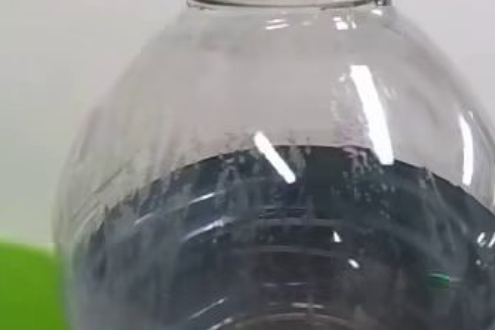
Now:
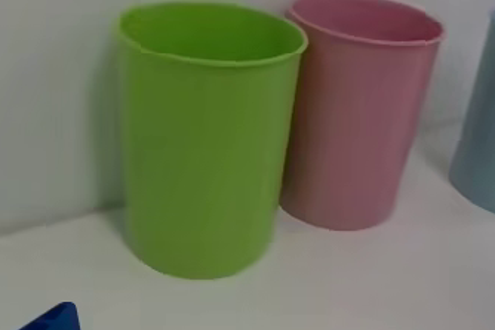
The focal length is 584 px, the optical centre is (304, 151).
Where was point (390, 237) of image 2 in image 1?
out of view
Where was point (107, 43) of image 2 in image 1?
out of view
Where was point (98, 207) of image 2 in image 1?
out of view
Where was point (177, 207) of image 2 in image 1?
out of view
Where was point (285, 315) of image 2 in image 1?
out of view
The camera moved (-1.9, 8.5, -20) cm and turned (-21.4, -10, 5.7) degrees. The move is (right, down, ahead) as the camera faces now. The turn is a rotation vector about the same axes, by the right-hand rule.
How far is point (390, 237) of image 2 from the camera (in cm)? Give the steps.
Match in image 1: out of view, so can't triangulate
Estimated depth ≈ 64.6 cm
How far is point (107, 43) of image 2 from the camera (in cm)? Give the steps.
Match in image 1: out of view, so can't triangulate
Estimated depth ≈ 54.8 cm
